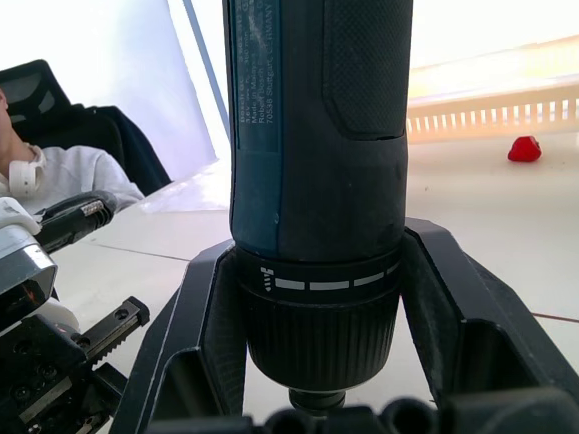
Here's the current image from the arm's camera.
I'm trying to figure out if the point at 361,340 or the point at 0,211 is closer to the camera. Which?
the point at 361,340

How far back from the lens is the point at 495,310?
6.2 centimetres

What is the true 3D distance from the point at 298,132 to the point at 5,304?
12.0 centimetres

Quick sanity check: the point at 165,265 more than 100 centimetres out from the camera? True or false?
false

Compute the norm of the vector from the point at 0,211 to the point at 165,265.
30.2 centimetres

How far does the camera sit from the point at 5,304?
12.5 centimetres

